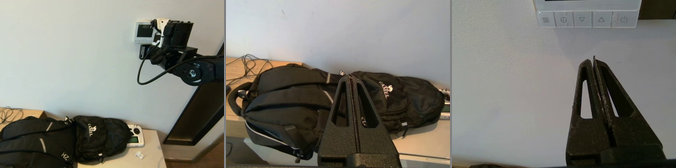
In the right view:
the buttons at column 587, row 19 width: 0.015 m
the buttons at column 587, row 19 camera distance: 0.144 m
